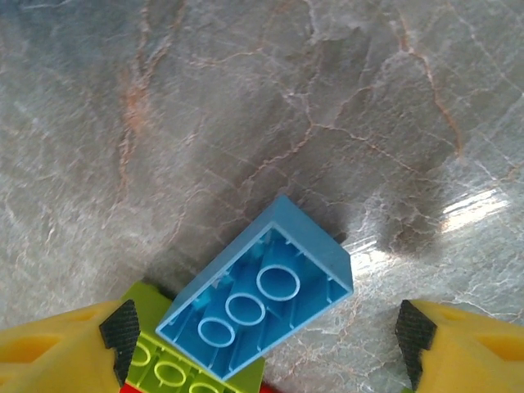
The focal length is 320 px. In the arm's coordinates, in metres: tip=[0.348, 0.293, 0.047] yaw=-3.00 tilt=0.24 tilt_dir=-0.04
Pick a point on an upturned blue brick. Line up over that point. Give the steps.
Upturned blue brick: at (262, 299)
Spot straight below the gripper: (270, 300)
Gap right in the picture: about -0.002 m
Gap up in the picture: about -0.002 m
Picture right, in the arm's axes = (cos(yaw), sin(yaw)) = (cos(-3.00), sin(-3.00)) = (-0.990, -0.141)
Picture up, in the arm's axes = (-sin(yaw), cos(yaw)) = (0.141, -0.990)
Move = gap right * picture right + gap up * picture up = -0.002 * (-0.990, -0.141) + (-0.002) * (0.141, -0.990) = (0.002, 0.002) m
Goal = tip + move = (0.348, 0.293) + (0.002, 0.002) = (0.350, 0.295) m
Length of the move = sqrt(0.002^2 + 0.002^2) = 0.003 m
Already lined up (within 0.02 m)? 0.003 < 0.02, so yes
